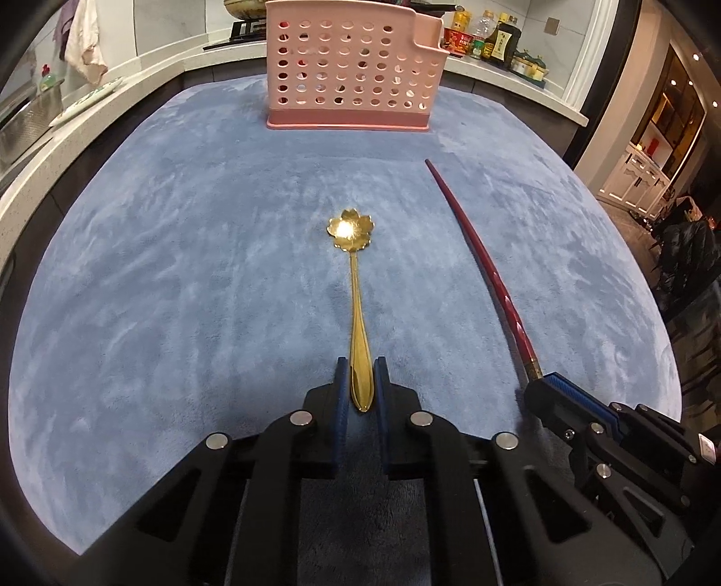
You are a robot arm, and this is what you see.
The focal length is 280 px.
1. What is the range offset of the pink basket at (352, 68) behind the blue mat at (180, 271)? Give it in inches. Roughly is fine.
~2 in
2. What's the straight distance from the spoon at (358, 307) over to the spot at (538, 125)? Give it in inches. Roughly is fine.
~40 in
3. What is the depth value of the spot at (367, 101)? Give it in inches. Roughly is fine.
~9 in
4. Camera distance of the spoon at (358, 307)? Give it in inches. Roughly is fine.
~6 in
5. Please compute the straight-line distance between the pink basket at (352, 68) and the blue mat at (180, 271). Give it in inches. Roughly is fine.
~9 in
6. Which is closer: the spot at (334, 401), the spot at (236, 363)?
The spot at (334, 401)
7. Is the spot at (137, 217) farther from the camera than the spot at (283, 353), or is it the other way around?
The spot at (137, 217)
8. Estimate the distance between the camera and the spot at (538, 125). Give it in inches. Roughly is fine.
~27 in
